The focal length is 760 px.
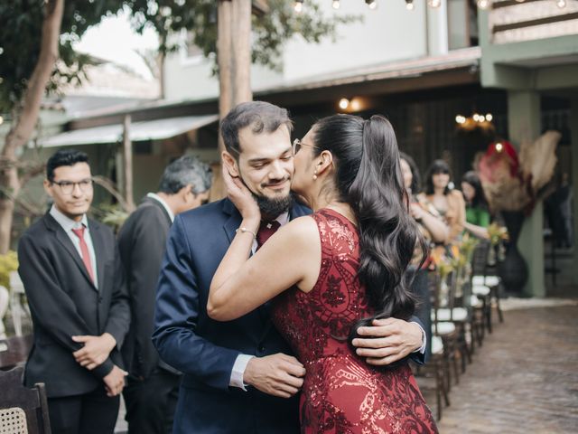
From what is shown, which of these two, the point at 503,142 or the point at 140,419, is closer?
the point at 140,419

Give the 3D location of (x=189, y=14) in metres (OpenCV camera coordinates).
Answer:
(-1.52, -3.09, 11.61)

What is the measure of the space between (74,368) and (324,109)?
40.4 feet

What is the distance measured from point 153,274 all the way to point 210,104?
1147 cm

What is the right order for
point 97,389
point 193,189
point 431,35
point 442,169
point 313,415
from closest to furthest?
point 313,415
point 97,389
point 193,189
point 442,169
point 431,35

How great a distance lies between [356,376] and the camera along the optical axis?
7.48 feet

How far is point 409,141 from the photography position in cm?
1647

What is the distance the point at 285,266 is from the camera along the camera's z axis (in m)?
2.25

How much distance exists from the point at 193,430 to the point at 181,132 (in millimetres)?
12173

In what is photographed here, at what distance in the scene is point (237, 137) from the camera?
259 centimetres

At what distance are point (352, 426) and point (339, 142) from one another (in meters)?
0.86

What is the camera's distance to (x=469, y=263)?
7969mm

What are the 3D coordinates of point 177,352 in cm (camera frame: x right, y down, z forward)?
(-36, 44, 246)

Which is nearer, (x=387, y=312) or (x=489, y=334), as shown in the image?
(x=387, y=312)

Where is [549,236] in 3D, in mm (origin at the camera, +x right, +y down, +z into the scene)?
(5656, 421, 16516)

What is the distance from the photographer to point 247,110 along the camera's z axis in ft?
8.52

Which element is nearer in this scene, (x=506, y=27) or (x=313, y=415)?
(x=313, y=415)

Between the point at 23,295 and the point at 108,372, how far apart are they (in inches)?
220

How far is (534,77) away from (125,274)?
999 cm

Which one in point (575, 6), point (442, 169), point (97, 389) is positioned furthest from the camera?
point (575, 6)

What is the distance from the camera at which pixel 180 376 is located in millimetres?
4656

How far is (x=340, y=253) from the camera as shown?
2.28 m

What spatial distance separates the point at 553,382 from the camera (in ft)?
24.8
